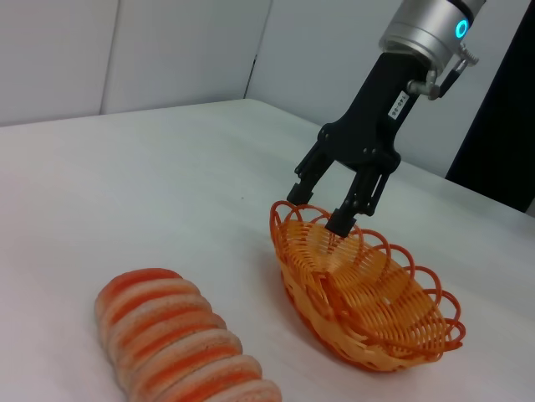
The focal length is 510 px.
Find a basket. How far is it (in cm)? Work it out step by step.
Position in the image: (361, 301)
Edge pixels: (270, 222), (439, 357)
Apparent size = sqrt((439 - 270)^2 + (357 - 222)^2) = 216 px
True size: about 15.9 cm
Depth = focal length * true size / apparent size = 510 * 15.9 / 216 = 37.5 cm
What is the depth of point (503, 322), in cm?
44.7
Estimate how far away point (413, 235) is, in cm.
56.4
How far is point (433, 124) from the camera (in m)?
0.833
